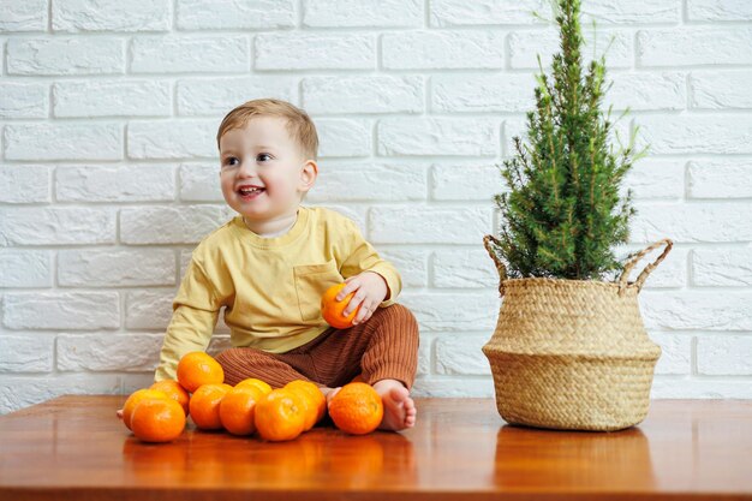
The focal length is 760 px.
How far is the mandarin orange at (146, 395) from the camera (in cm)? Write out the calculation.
Endpoints: (125, 425), (165, 392)
Physical size ≈ 9.1 cm
Apparent size = √((165 - 125)² + (425 - 392)²) = 52 px
Depth = focal length × physical size / apparent size = 760 × 9.1 / 52 = 133.0 cm
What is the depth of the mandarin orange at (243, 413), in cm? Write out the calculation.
Endpoints: (242, 385), (242, 436)
Physical size ≈ 8.9 cm
Apparent size = 436 - 385 = 51 px
Depth = focal length × physical size / apparent size = 760 × 8.9 / 51 = 132.6 cm
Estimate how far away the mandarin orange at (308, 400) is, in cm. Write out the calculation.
Endpoints: (293, 380), (315, 425)
Physical size ≈ 9.3 cm
Apparent size = √((315 - 293)² + (425 - 380)²) = 50 px
Depth = focal length × physical size / apparent size = 760 × 9.3 / 50 = 141.4 cm
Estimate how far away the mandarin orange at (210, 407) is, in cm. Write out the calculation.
Endpoints: (210, 384), (210, 430)
Physical size ≈ 8.5 cm
Apparent size = 430 - 384 = 46 px
Depth = focal length × physical size / apparent size = 760 × 8.5 / 46 = 140.4 cm
